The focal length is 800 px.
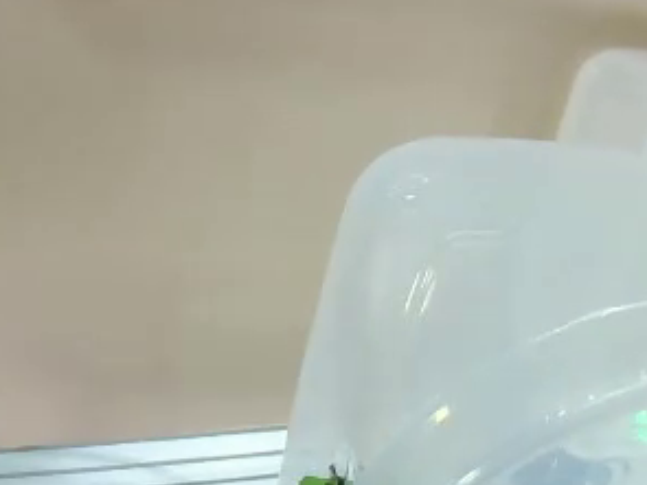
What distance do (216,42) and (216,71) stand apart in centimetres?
1.3

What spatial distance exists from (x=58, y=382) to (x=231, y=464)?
0.988 feet

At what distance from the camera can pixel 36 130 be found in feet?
1.072

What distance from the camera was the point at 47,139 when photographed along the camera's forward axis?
33.0 cm

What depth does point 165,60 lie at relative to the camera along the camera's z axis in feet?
1.076

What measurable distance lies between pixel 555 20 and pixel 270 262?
184 mm

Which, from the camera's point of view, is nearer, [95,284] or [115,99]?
[115,99]

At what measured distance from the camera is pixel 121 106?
0.333m

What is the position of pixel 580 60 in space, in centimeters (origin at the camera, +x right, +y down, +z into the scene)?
(12.8, -9.3, 38.0)

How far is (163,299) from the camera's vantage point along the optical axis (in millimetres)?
389

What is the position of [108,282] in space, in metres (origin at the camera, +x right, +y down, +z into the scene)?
(-0.104, 0.018, 0.376)

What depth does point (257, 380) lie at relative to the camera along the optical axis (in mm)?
433

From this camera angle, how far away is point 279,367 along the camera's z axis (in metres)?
0.431

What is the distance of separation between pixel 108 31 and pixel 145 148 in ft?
0.185

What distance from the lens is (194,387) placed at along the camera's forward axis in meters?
0.424

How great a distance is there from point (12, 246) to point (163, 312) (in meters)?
0.084

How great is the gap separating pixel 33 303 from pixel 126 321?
4.8 centimetres

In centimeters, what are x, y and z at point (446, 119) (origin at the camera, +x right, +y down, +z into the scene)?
(5.9, -6.0, 37.9)

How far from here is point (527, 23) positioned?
363mm
